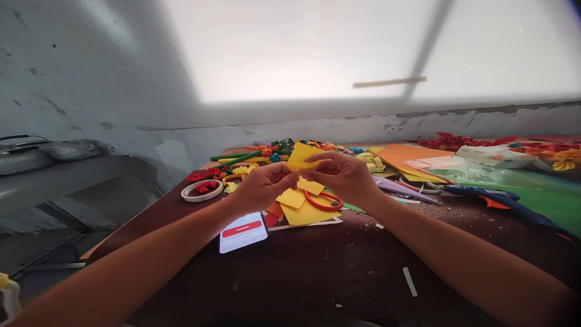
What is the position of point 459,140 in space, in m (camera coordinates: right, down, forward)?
(0.661, -0.116, 0.566)

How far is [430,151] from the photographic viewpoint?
0.54 metres

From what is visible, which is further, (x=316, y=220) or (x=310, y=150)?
(x=316, y=220)

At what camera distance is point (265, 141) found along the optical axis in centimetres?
72.6

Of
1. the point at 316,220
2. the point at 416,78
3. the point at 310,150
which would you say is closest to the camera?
the point at 310,150

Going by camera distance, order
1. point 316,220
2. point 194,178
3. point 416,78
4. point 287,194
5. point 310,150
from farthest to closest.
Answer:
point 416,78
point 194,178
point 287,194
point 316,220
point 310,150

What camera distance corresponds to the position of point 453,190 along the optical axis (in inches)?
11.66

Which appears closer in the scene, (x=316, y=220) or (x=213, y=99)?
(x=316, y=220)

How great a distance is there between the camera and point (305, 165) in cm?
23.0

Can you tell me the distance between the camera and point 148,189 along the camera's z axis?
31.44 inches

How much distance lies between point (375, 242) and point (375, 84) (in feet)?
2.39

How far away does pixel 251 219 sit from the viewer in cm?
25.7

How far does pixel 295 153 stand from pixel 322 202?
160 millimetres

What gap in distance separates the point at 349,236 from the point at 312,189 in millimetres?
136

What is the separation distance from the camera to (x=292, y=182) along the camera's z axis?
22.7 cm

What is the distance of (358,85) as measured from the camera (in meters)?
0.59

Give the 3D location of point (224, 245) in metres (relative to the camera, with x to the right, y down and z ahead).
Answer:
(-0.100, 0.160, 0.208)

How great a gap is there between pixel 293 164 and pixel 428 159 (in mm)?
488

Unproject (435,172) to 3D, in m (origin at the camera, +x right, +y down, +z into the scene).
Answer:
(0.386, 0.034, 0.385)

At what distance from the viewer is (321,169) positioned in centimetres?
24.8

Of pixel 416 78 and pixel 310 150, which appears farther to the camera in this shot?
pixel 416 78

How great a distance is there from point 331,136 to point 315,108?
203 mm

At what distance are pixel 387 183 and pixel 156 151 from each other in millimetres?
1051
